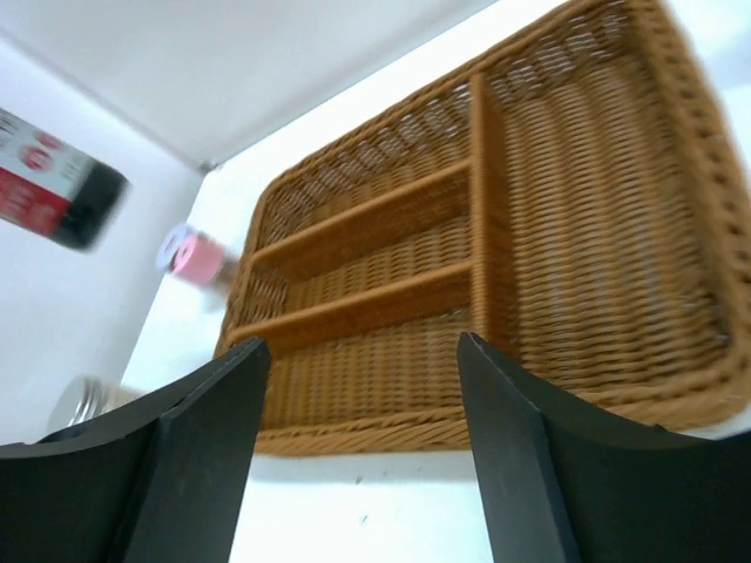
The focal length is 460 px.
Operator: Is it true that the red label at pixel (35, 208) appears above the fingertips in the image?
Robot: yes
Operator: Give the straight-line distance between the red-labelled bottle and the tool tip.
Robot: about 29.8 centimetres
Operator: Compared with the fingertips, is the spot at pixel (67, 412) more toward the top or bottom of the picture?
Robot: bottom
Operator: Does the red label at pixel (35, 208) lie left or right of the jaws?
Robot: left
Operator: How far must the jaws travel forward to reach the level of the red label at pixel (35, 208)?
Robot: about 17.1 centimetres
